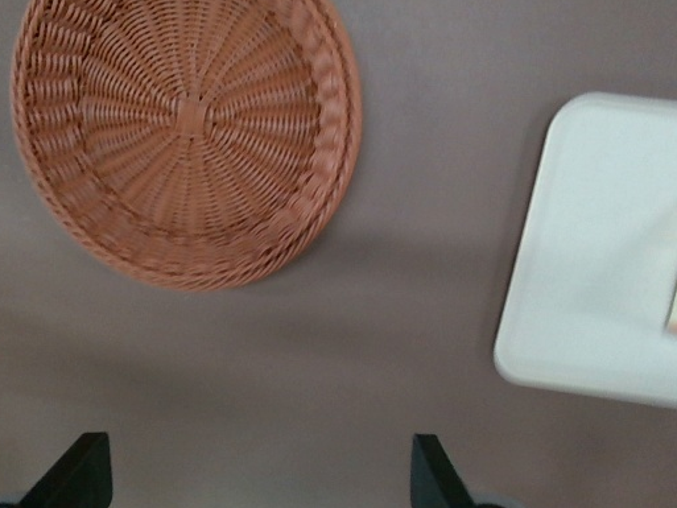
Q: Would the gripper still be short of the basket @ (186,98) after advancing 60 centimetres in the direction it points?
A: No.
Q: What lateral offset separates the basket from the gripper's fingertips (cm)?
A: 8.9 centimetres to the left.
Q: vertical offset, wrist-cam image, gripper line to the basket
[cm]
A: 16.1 centimetres up.
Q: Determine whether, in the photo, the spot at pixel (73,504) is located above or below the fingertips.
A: Below.
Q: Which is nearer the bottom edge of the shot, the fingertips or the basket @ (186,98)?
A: The fingertips.
